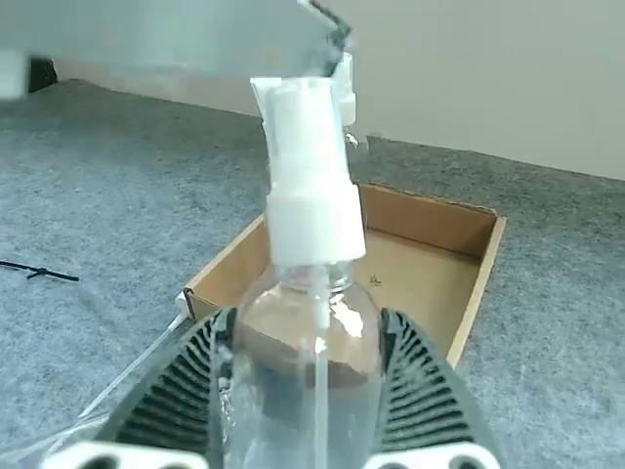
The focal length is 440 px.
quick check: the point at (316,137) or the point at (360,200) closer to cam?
point at (316,137)
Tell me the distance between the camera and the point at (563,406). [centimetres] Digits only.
23.4
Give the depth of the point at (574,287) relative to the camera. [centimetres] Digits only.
30.2
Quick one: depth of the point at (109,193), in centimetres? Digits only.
41.7
